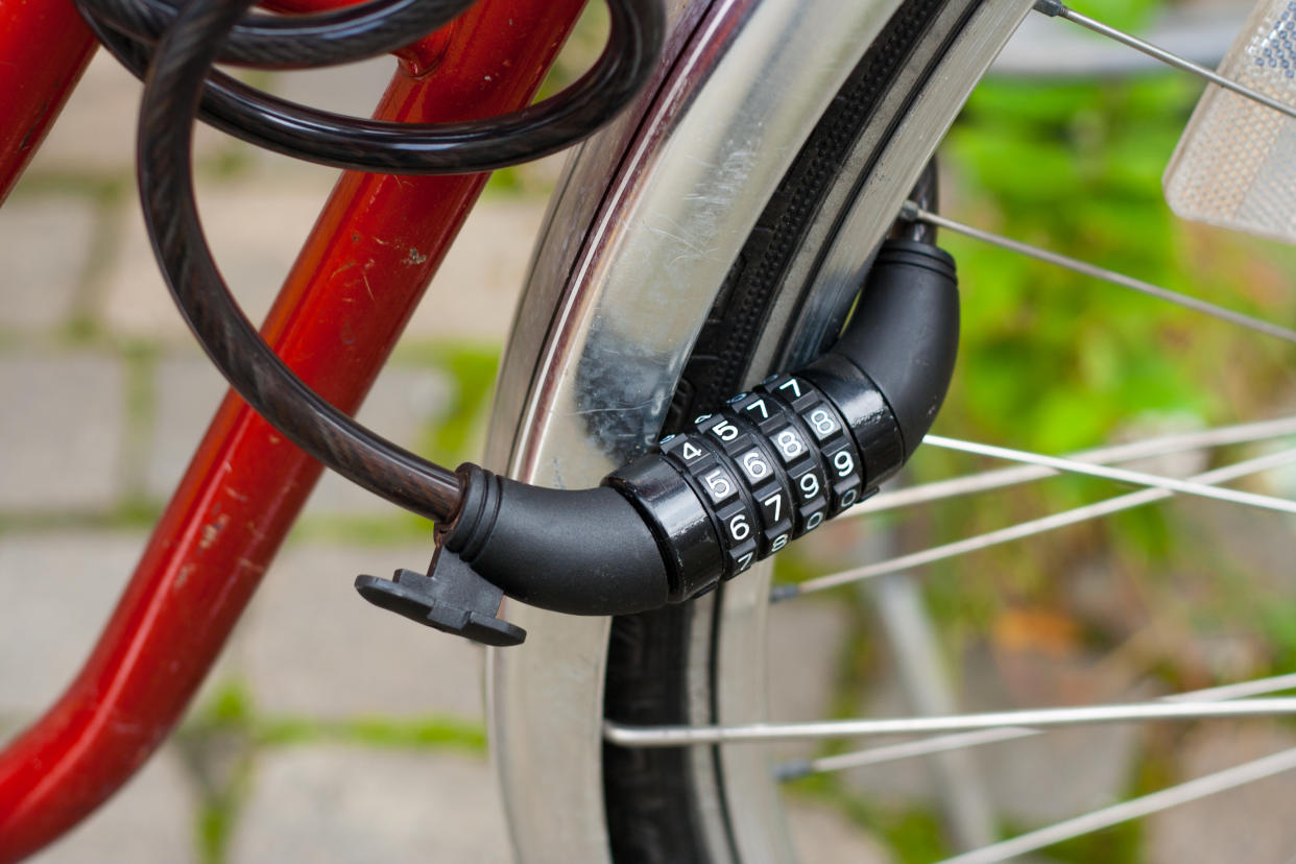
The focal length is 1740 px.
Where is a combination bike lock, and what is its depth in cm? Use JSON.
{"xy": [702, 478], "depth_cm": 32.3}
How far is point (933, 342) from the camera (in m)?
0.344
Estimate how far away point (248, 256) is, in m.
1.046
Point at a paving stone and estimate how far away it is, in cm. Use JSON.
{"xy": [333, 493], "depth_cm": 91.7}
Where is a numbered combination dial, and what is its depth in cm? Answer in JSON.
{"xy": [767, 466], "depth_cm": 32.8}
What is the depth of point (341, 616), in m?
0.851
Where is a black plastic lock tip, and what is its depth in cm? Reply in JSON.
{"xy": [445, 600], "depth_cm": 30.5}
